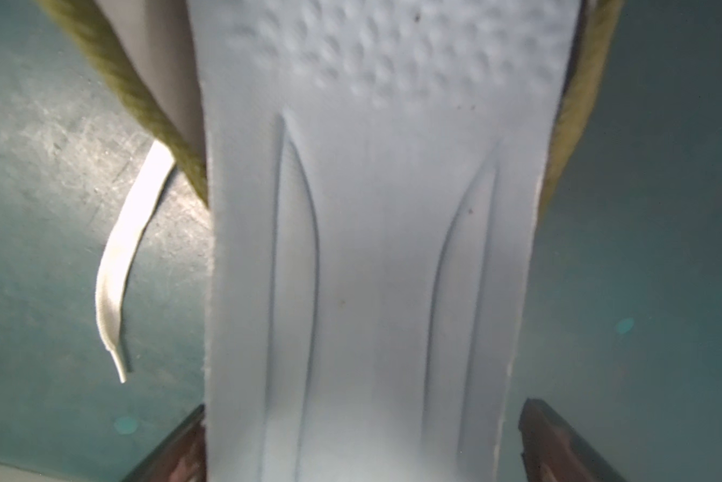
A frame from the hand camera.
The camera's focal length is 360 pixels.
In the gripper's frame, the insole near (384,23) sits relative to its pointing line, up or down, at 0.088 m up.
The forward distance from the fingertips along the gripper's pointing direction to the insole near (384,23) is 0.007 m.
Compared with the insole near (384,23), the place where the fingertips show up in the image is lower.
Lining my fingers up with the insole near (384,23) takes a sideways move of 0.004 m to the right.
